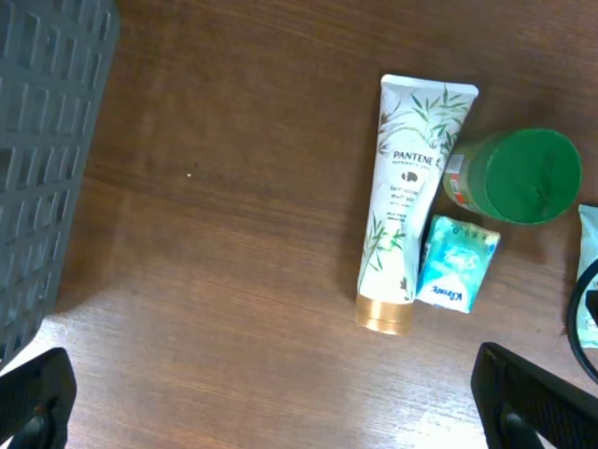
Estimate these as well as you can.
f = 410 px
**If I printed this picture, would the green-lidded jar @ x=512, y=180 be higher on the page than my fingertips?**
Yes.

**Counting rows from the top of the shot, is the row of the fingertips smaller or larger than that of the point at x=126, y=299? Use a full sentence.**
The row number is larger for the fingertips.

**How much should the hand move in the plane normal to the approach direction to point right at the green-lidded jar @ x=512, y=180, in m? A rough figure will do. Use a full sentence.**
To line the gripper up with the green-lidded jar @ x=512, y=180 in its own frame, it should move 0.16 m right and 0.02 m down.

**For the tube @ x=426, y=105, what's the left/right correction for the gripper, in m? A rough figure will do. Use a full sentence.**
For the fingers to line up with the tube @ x=426, y=105, the hand should shift 0.12 m right.

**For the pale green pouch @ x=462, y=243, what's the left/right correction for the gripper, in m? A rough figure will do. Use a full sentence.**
For the fingers to line up with the pale green pouch @ x=462, y=243, the hand should shift 0.15 m right.

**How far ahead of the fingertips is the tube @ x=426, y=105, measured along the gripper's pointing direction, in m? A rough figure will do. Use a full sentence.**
The forward distance from the fingertips along the gripper's axis to the tube @ x=426, y=105 is 0.27 m.

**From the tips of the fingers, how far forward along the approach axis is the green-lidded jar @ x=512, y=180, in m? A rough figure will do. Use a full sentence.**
The approach-axis offset between the TCP and the green-lidded jar @ x=512, y=180 is 0.19 m.

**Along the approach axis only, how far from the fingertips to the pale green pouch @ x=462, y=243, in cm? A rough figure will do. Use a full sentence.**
Looking down the gripper's axis, the fingertips are behind the pale green pouch @ x=462, y=243 by 22 cm.

